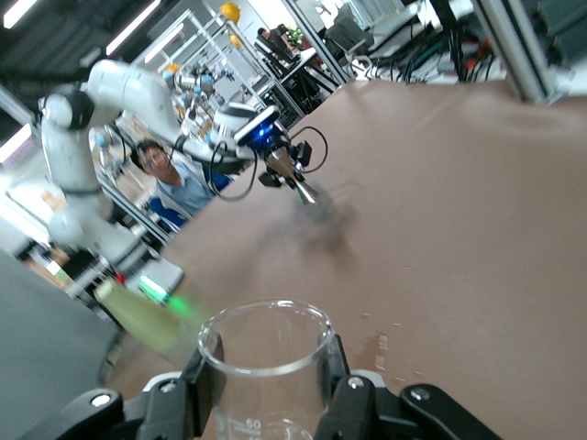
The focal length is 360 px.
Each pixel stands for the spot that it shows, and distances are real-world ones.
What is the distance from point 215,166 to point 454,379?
0.629 m

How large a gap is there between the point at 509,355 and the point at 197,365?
318mm

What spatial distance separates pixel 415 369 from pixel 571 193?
27.3 cm

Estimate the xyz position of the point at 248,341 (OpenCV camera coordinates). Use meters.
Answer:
(-0.021, 0.053, 0.158)

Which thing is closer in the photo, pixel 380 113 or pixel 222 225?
pixel 380 113

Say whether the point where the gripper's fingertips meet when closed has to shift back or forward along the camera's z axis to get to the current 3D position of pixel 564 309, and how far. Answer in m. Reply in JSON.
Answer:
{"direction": "forward", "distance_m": 0.162}

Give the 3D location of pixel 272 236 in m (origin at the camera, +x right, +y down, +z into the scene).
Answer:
(-0.058, 0.039, 0.910)

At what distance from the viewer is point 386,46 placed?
1421 millimetres

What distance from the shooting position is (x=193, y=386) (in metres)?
0.119

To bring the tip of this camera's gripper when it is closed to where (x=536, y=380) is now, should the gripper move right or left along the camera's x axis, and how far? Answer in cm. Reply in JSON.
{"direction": "right", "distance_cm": 21.7}

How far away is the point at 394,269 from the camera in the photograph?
0.520 meters

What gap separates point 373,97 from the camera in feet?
3.861

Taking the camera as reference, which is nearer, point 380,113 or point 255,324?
point 255,324

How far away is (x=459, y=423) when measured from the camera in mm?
93

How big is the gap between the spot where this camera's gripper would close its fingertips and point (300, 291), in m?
0.486

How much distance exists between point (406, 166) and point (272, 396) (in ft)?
2.152

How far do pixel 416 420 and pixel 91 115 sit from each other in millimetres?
991

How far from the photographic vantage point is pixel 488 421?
0.304 meters

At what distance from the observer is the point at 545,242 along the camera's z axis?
1.272 feet

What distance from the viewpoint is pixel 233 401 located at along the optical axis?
12.6 cm

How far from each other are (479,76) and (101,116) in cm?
91.2

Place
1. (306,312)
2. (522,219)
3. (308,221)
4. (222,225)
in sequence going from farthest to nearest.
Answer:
(222,225), (308,221), (522,219), (306,312)

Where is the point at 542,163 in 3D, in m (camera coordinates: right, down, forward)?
(0.331, -0.078, 0.471)

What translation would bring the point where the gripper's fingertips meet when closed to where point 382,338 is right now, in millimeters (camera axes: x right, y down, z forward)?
(119, 87, 280)

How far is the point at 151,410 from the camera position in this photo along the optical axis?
0.337 ft

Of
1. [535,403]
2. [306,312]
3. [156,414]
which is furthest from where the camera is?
[535,403]

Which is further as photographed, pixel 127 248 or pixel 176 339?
pixel 127 248
